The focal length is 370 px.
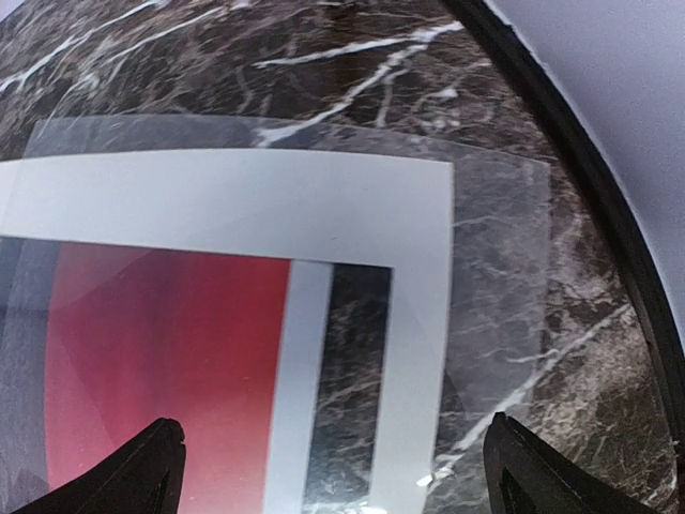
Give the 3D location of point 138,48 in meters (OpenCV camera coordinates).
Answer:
(-0.123, -0.132, 0.183)

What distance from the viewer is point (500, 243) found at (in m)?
0.150

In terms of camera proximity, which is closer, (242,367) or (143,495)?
(143,495)

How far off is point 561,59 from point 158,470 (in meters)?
0.301

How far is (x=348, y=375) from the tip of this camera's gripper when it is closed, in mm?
52

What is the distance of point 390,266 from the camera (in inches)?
5.96

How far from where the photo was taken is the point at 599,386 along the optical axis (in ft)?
0.443

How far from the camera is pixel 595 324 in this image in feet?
0.460

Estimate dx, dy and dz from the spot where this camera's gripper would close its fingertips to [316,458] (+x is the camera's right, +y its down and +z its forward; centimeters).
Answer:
(-0.7, 3.3, 4.6)

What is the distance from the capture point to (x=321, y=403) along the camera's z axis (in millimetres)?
144

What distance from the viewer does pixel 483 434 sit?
137mm

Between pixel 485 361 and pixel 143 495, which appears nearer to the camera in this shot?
pixel 143 495

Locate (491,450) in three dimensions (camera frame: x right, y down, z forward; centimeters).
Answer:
(4.7, 5.7, 9.2)

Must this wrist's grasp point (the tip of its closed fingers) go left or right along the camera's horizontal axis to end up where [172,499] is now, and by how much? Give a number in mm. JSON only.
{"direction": "left", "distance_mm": 46}

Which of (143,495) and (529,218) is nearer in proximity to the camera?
(143,495)

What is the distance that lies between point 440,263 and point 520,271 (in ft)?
0.124

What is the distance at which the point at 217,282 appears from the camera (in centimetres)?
15.4

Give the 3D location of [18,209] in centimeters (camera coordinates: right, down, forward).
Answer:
(-19.6, -3.0, 16.9)

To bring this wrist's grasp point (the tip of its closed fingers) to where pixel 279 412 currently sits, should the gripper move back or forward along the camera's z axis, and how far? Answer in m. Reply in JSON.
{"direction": "forward", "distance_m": 0.049}

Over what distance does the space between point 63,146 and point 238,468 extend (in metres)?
0.205

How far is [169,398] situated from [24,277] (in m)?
0.119

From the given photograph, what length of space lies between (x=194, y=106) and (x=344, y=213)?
99 mm

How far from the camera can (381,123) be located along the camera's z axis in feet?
0.533

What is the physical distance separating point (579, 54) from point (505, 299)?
6.85 inches

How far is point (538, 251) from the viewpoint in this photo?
148 mm
